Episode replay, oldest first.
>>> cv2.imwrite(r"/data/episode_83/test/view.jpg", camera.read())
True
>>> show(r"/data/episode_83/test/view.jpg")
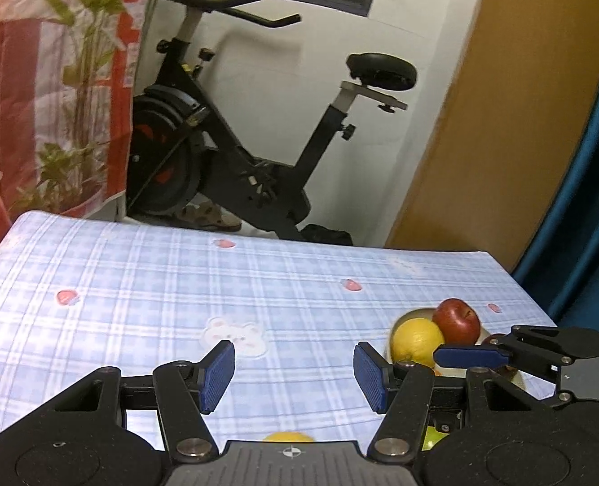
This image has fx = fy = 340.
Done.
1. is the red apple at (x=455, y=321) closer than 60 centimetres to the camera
Yep
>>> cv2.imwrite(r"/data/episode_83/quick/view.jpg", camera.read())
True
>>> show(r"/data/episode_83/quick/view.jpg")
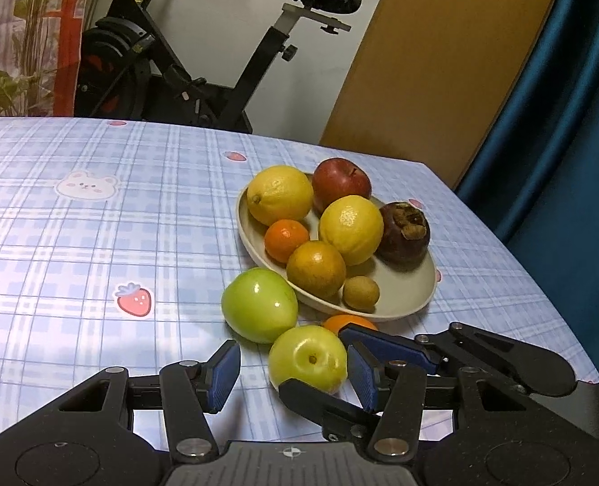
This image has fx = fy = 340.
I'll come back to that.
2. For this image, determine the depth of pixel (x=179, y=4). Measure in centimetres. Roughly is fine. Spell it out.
One hundred one centimetres
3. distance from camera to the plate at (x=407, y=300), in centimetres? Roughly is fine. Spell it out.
Twenty-eight centimetres
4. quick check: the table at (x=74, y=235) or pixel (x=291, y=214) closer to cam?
The table at (x=74, y=235)
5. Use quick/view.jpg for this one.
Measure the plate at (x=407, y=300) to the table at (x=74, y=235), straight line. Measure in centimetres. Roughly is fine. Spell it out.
Twenty-eight centimetres
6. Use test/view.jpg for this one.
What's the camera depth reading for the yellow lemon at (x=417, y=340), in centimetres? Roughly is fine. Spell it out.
Twenty-nine centimetres
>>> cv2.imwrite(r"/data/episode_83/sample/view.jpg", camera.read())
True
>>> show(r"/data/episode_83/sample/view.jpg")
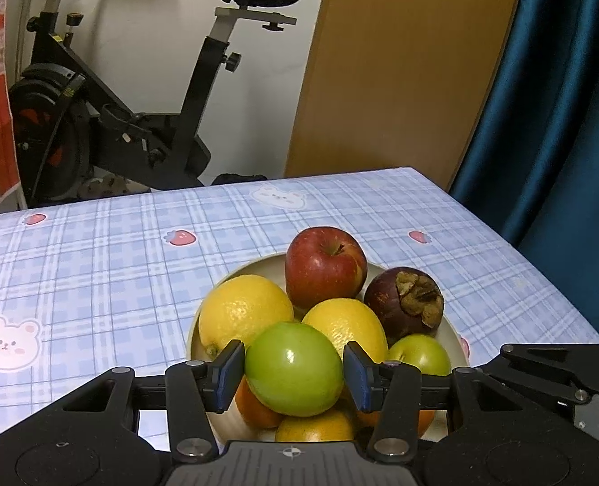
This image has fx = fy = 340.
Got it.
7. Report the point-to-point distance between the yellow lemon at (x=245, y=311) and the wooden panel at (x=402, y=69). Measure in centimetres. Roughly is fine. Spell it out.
Forty-eight centimetres
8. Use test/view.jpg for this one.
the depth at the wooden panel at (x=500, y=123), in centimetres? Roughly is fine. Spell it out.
Fifty-five centimetres
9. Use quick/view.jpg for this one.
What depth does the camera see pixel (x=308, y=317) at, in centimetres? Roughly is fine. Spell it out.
Twenty-four centimetres
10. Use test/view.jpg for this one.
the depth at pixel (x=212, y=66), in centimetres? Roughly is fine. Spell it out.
One hundred nineteen centimetres
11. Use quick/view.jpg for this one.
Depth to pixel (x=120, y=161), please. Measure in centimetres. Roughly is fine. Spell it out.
Thirty-one centimetres
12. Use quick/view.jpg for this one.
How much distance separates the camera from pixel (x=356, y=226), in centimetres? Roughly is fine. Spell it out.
Twenty-seven centimetres
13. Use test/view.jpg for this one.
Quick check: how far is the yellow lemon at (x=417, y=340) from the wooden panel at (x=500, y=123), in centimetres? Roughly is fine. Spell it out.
Fifty centimetres
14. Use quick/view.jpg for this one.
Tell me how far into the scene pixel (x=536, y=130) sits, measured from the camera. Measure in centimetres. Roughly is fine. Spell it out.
Fifty-four centimetres
